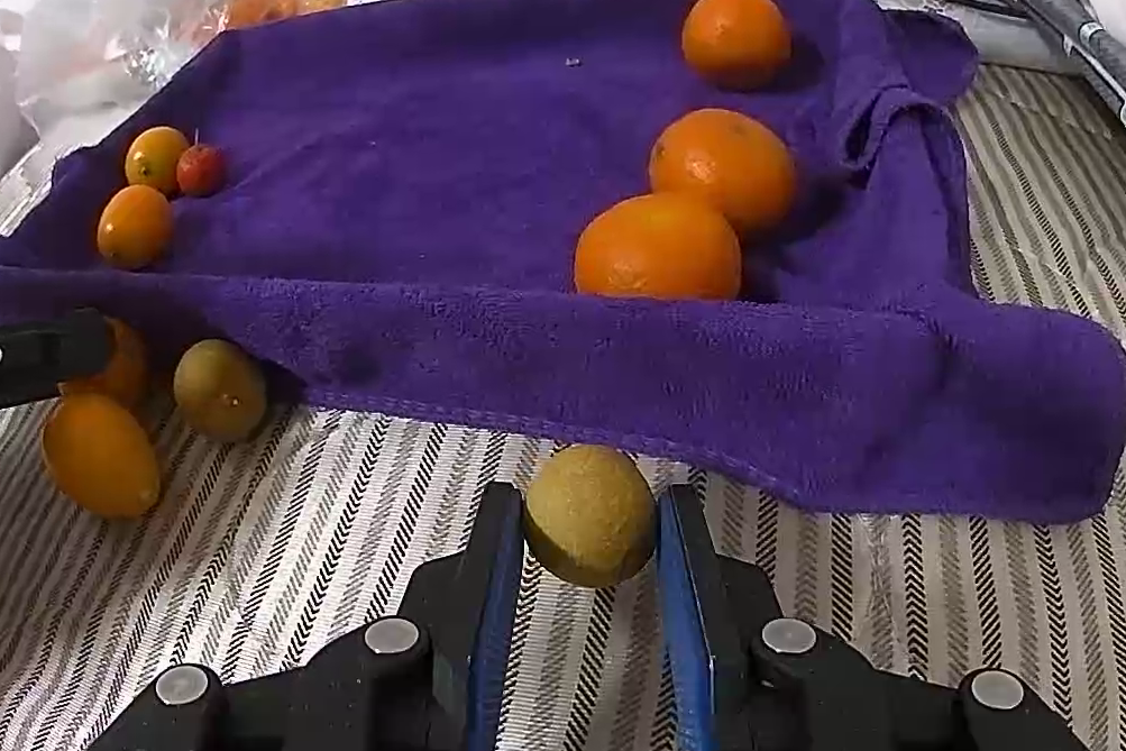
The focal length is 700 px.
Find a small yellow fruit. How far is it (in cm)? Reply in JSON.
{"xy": [591, 509], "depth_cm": 11.2}
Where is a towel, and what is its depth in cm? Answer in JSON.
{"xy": [422, 159], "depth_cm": 25.0}
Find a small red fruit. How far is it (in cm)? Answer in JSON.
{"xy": [198, 170], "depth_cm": 25.5}
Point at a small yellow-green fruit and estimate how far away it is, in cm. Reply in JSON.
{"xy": [217, 387], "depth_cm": 16.0}
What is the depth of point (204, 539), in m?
0.152
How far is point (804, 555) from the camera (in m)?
0.133
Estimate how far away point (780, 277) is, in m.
0.175
